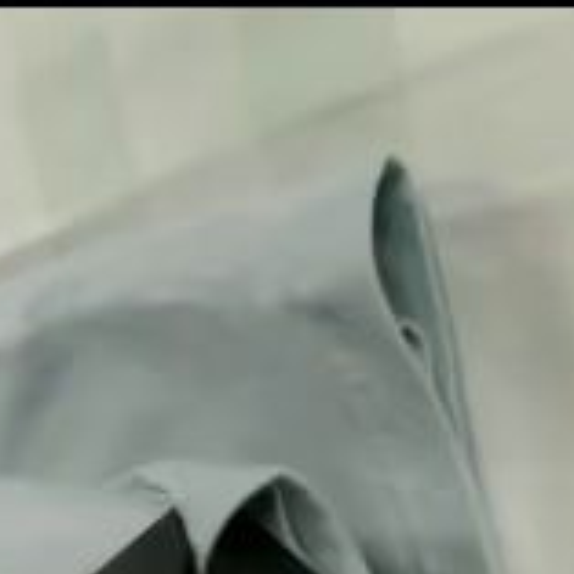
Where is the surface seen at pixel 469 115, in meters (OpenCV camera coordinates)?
(0.039, -0.036, 0.189)

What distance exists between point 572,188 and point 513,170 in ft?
0.041

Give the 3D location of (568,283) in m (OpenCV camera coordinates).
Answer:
(0.058, 0.000, 0.183)

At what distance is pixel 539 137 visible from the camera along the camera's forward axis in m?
0.182

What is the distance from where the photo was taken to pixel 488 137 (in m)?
0.188

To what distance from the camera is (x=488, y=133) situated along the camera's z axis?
18.8 cm

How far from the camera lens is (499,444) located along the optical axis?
197 millimetres

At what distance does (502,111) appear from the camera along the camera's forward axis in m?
0.185

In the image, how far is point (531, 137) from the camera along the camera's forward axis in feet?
0.600

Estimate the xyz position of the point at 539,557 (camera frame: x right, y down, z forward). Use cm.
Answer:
(5.8, 6.3, 19.6)

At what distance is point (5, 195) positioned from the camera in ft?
0.891

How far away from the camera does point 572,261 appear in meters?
0.183

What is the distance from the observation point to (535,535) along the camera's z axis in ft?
0.643
